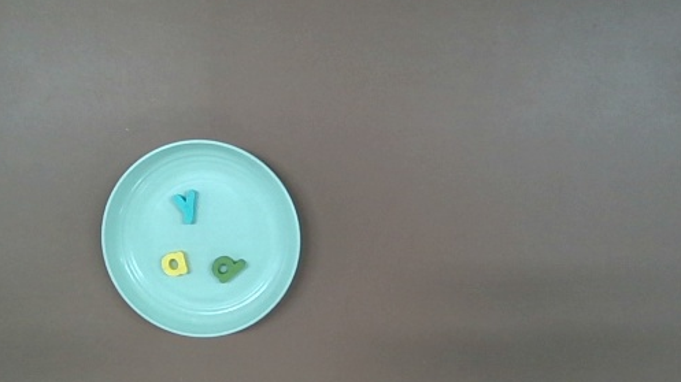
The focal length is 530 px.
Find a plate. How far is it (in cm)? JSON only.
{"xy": [245, 219], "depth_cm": 54.3}
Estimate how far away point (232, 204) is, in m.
0.542
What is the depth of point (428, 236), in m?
0.545
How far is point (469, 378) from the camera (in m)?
0.564
